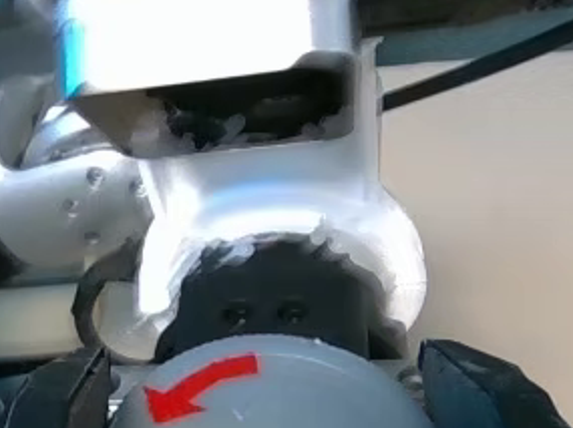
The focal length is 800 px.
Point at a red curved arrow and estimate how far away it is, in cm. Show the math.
Position in the image: (169, 404)
Endpoints: (148, 409), (257, 367)
Apparent span = sqrt((257 - 148)^2 + (409 - 367)^2) = 117 px
Actual span: about 1.7 cm
Depth = focal length * actual span / apparent span = 800 * 1.7 / 117 = 11.6 cm
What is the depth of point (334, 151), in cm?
17.5
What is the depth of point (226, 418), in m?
0.11
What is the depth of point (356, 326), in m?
0.16
